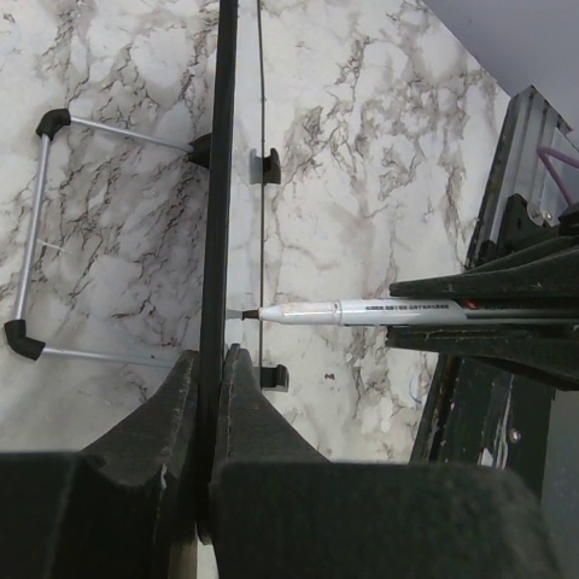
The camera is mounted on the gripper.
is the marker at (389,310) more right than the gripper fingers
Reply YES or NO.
YES
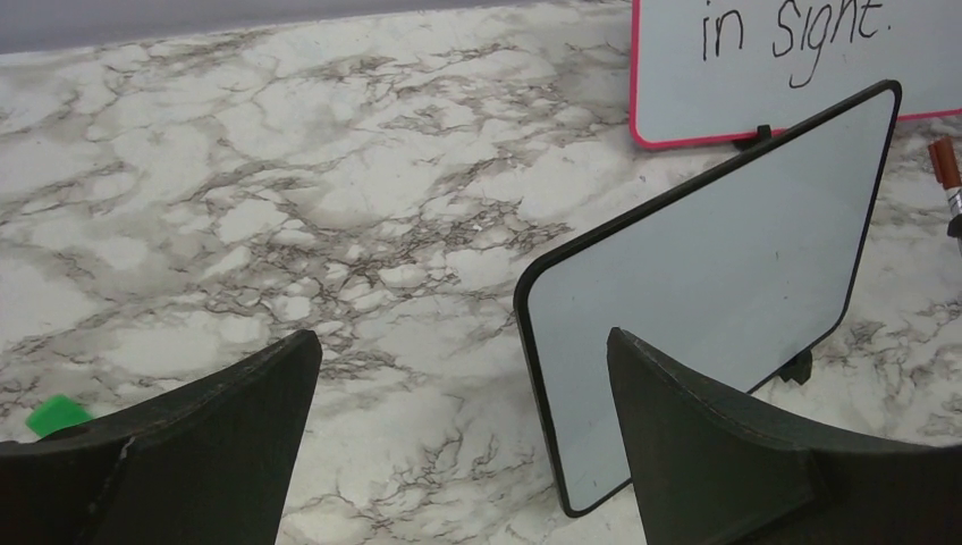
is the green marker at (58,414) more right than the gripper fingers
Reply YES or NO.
NO
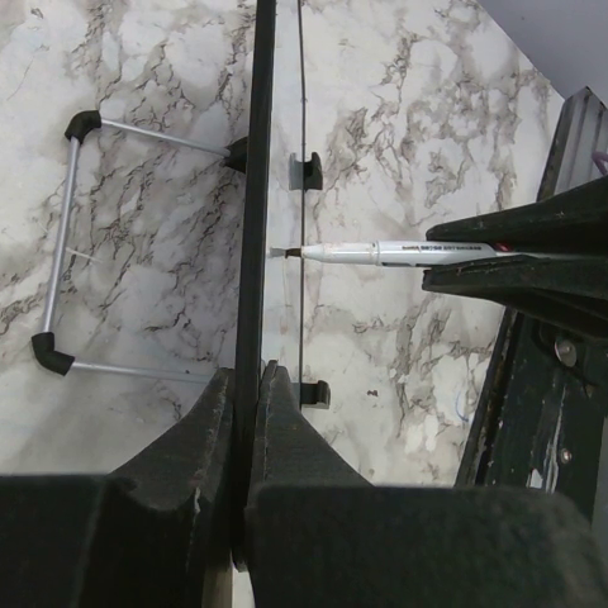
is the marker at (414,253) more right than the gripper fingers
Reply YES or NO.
YES
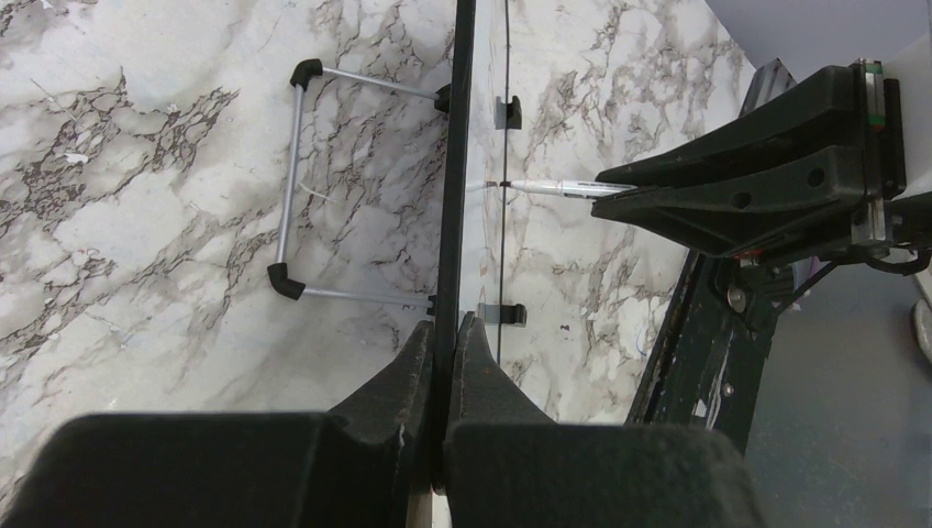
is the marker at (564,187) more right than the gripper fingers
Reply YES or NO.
YES
